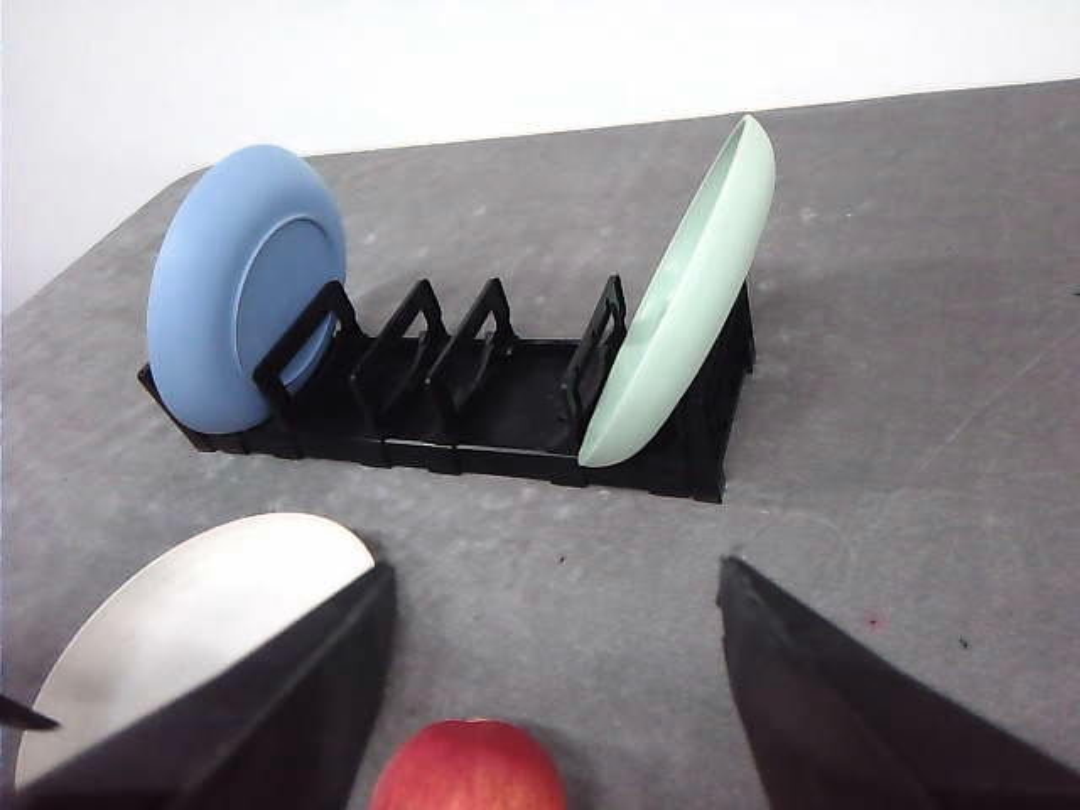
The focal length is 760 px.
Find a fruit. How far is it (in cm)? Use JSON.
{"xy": [459, 763], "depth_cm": 28.8}
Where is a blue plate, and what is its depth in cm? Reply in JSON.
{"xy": [253, 243], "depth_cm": 46.8}
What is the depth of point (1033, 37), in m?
0.619
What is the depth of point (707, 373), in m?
0.376
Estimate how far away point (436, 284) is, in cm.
66.0
